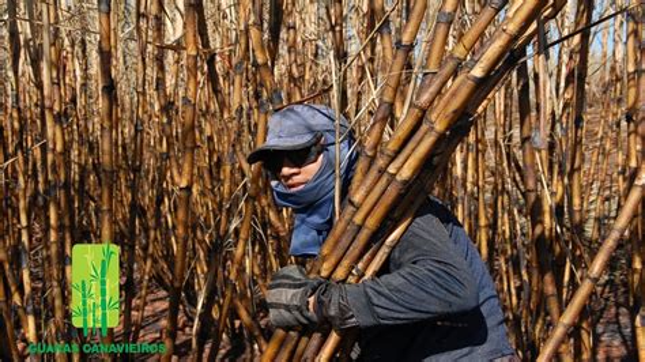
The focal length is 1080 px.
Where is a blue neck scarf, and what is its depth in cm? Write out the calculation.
Position in the image: (316, 199)
Endpoints: (293, 255), (347, 138)
Size in pixels = √((347 − 293)² + (255 − 138)²) = 129 px
True size ≈ 32.6 cm
Depth = focal length × true size / size in pixels = 1080 × 32.6 / 129 = 272.9 cm
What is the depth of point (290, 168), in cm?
275.4
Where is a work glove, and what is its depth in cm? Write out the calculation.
Position in the image: (291, 297)
Endpoints: (289, 327), (295, 266)
Size in pixels = √((295 − 289)² + (327 − 266)²) = 61 px
True size ≈ 14.8 cm
Depth = focal length × true size / size in pixels = 1080 × 14.8 / 61 = 262.0 cm
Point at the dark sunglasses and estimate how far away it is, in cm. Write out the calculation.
Position in the image: (293, 158)
Endpoints: (264, 166), (324, 146)
Size in pixels = √((324 − 264)² + (166 − 146)²) = 63 px
True size ≈ 16.0 cm
Depth = focal length × true size / size in pixels = 1080 × 16.0 / 63 = 274.3 cm
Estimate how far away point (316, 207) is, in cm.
272.5
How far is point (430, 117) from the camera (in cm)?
239.5
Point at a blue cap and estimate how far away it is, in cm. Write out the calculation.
Position in the image: (297, 129)
Endpoints: (246, 158), (334, 112)
Size in pixels = √((334 − 246)² + (158 − 112)²) = 99 px
True size ≈ 24.8 cm
Depth = focal length × true size / size in pixels = 1080 × 24.8 / 99 = 270.5 cm
